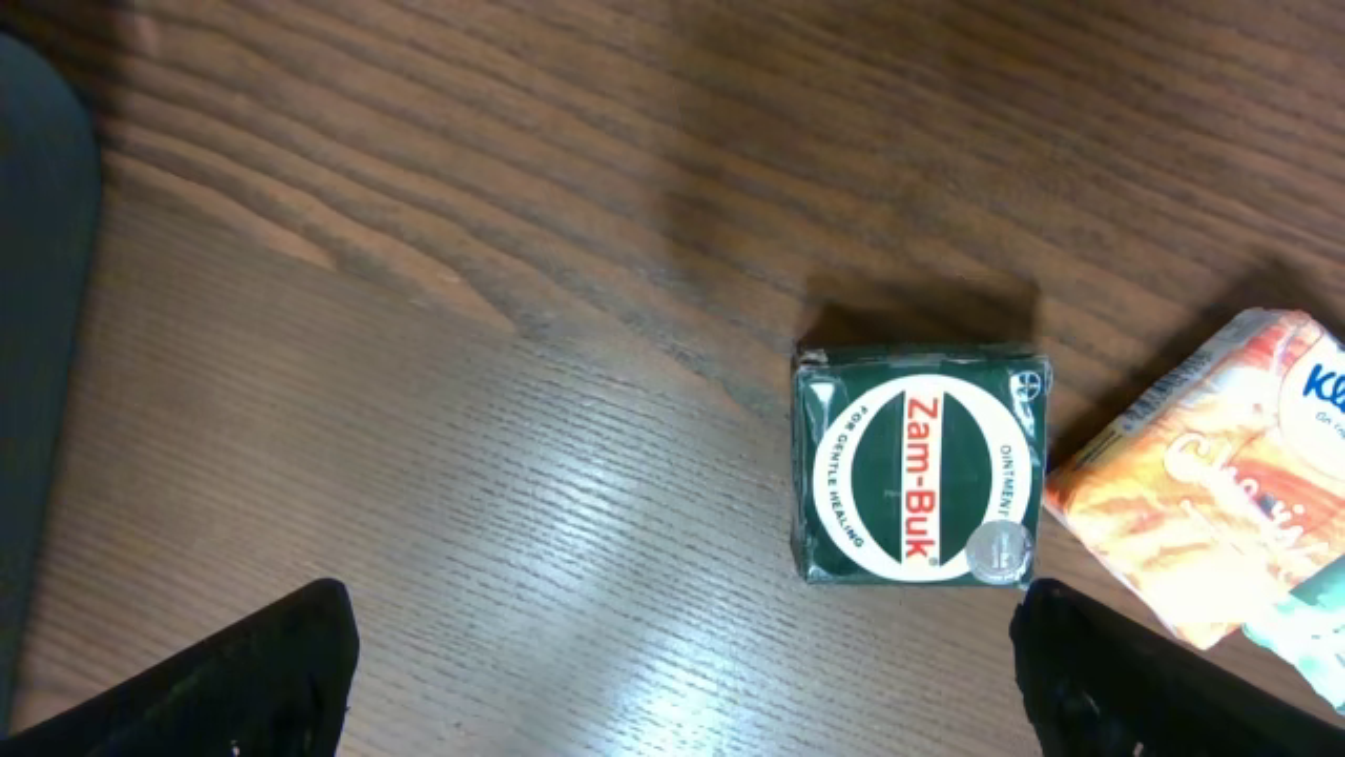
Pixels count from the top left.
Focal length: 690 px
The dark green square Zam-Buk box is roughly 2.4 inches across.
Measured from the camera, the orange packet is 6.6 inches away.
